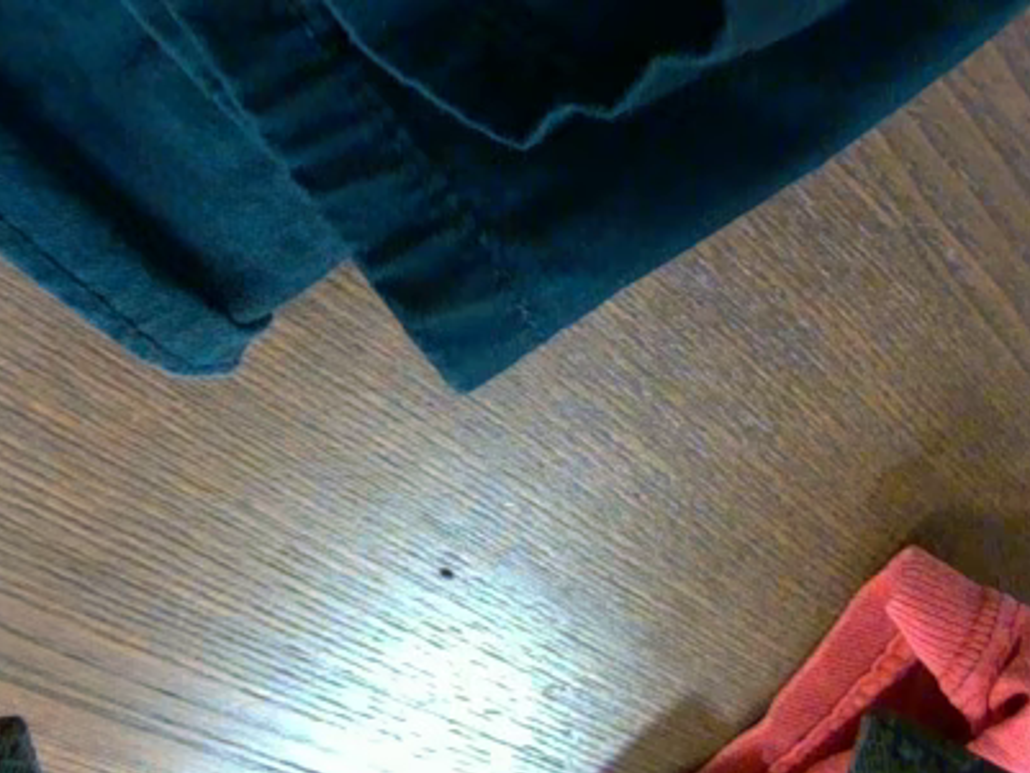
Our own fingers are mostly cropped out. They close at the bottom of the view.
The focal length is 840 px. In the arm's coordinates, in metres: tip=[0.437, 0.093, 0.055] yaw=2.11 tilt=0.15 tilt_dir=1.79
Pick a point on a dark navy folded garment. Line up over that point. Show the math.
Dark navy folded garment: at (401, 155)
Going straight down, the gripper lands at: (396, 481)
Error right in the picture ≈ -0.002 m
Error up in the picture ≈ 0.063 m
Picture right, in the arm's axes = (cos(yaw), sin(yaw)) = (cos(2.11), sin(2.11)) = (-0.513, 0.858)
Picture up, in the arm's axes = (-sin(yaw), cos(yaw)) = (-0.858, -0.513)
Move = error right × picture right + error up × picture up = -0.002 × (-0.513, 0.858) + 0.063 × (-0.858, -0.513) = (-0.053, -0.034) m
Goal = tip + move = (0.437, 0.093) + (-0.053, -0.034) = (0.384, 0.059) m
Distance to move = √((-0.053)² + (-0.034)²) = 0.063 m
Lined up before moving (within 0.02 m)? 0.063 ≥ 0.02, so no
